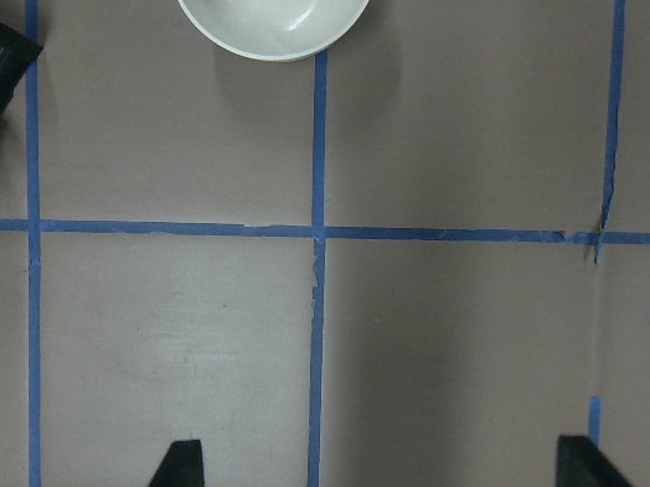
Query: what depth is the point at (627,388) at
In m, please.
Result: 0.487m
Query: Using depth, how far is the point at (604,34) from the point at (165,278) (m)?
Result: 0.416m
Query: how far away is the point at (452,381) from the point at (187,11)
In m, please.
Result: 0.357m
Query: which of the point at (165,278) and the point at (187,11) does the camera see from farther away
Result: the point at (165,278)
